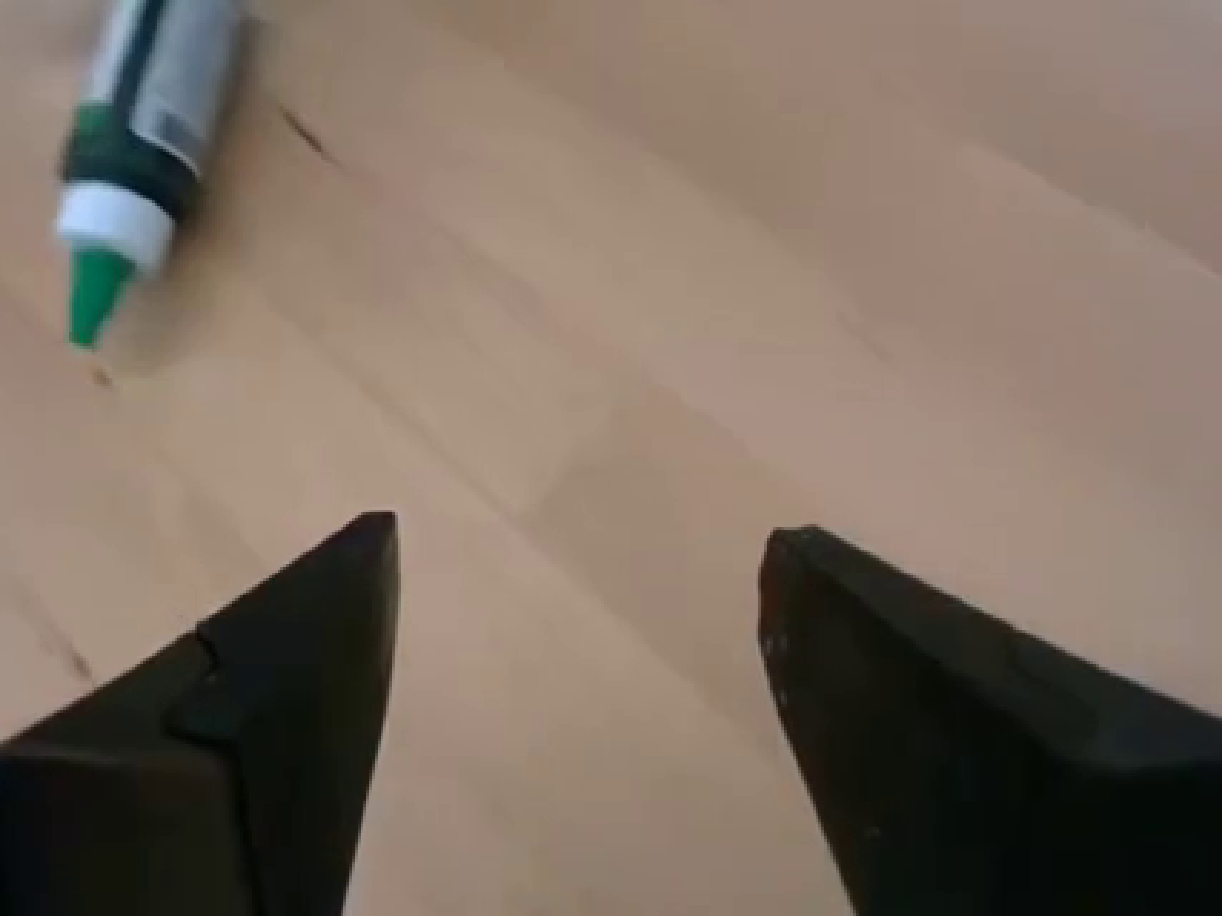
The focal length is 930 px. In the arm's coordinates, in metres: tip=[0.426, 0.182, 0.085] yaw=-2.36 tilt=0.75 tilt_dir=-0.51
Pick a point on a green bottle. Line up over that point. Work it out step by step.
Green bottle: at (150, 110)
Going straight down, the gripper lands at: (664, 638)
Error right in the picture ~ -0.121 m
Error up in the picture ~ 0.132 m
Picture right, in the arm's axes = (cos(yaw), sin(yaw)) = (cos(-2.36), sin(-2.36)) = (-0.710, -0.704)
Picture up, in the arm's axes = (-sin(yaw), cos(yaw)) = (0.704, -0.710)
Move = error right * picture right + error up * picture up = -0.121 * (-0.710, -0.704) + 0.132 * (0.704, -0.710) = (0.179, -0.009) m
Target = tip + move = (0.426, 0.182) + (0.179, -0.009) = (0.605, 0.173) m
Distance to move = sqrt(0.179**2 + (-0.009)**2) = 0.179 m
Already lined up (within 0.02 m)? 0.179 >= 0.02, so no
